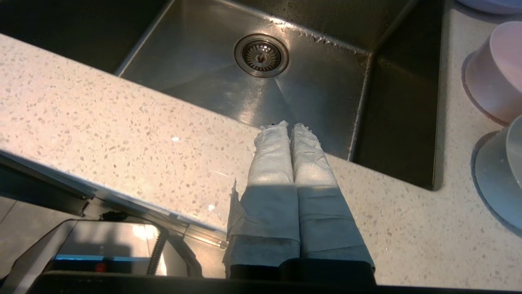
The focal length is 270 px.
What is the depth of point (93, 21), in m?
0.413
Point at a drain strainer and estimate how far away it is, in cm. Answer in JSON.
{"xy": [259, 52], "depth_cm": 57.8}
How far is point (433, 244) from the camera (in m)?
0.225
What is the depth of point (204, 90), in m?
0.520
